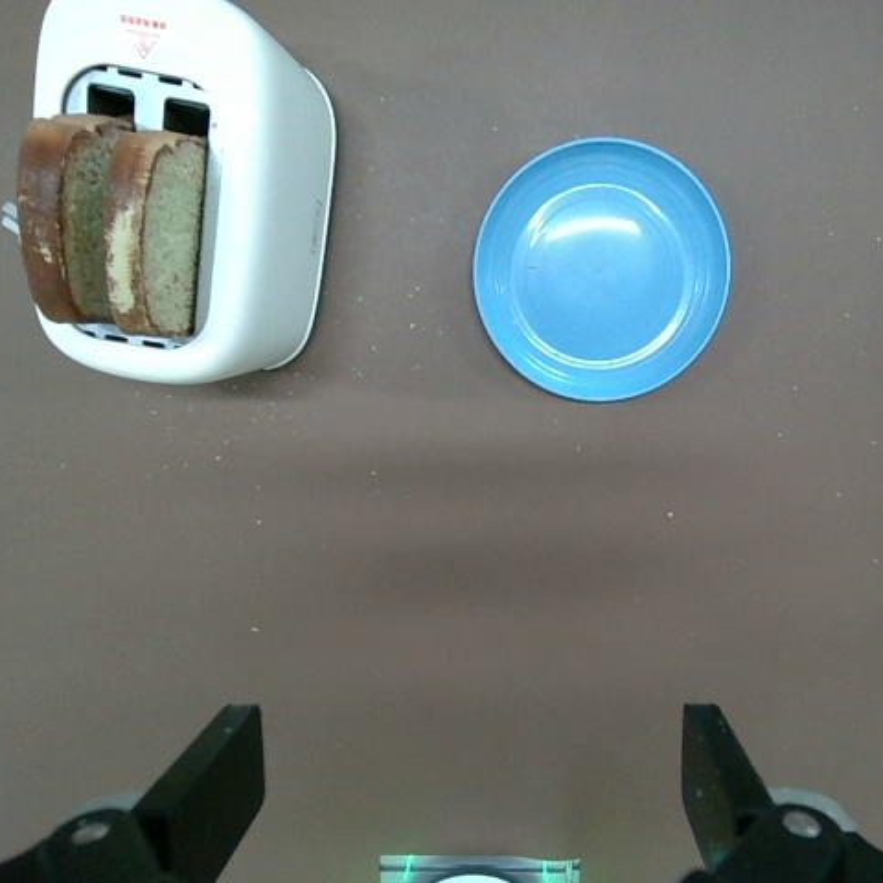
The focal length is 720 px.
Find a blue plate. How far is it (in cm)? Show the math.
Position in the image: (600, 265)
Opposite edges: (509, 362), (694, 177)
Size in the image = √((694 − 509)² + (362 − 177)²) = 262 px
Real size ≈ 19.7 cm
Depth = focal length × real size / size in the image = 720 × 19.7 / 262 = 54.1 cm
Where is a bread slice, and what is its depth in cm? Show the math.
Position in the image: (159, 166)
Opposite edges: (144, 334), (160, 131)
Size in the image = √((160 − 144)² + (334 − 131)²) = 204 px
Real size ≈ 10.1 cm
Depth = focal length × real size / size in the image = 720 × 10.1 / 204 = 35.6 cm
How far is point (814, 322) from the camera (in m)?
0.585
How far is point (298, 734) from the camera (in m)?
0.658
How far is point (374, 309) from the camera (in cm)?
57.5
